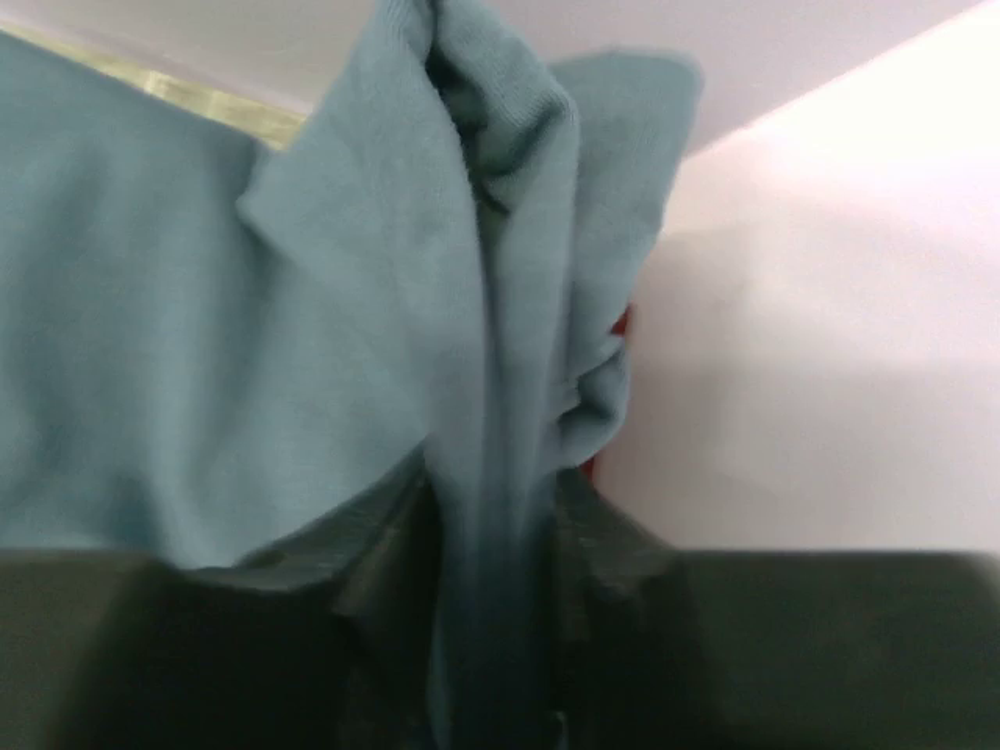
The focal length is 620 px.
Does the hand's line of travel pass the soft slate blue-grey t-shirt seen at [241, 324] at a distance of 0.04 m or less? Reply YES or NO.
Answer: NO
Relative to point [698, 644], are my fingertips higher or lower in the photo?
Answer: The fingertips are higher in the photo.
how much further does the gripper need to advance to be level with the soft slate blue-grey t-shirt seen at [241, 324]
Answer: Estimated 1.9 in.
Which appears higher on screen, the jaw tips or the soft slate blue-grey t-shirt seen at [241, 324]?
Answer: The soft slate blue-grey t-shirt seen at [241, 324] is higher in the photo.
